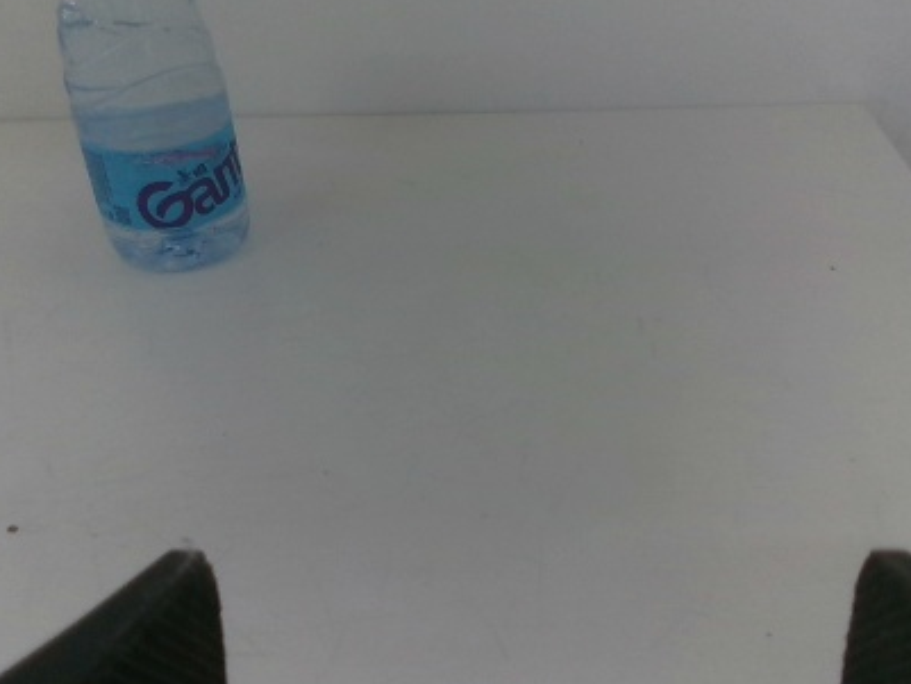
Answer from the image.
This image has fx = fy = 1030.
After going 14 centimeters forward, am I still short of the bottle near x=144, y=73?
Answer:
yes
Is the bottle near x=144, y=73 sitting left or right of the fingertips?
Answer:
In the photo, the bottle near x=144, y=73 is found to the left of the gripper.
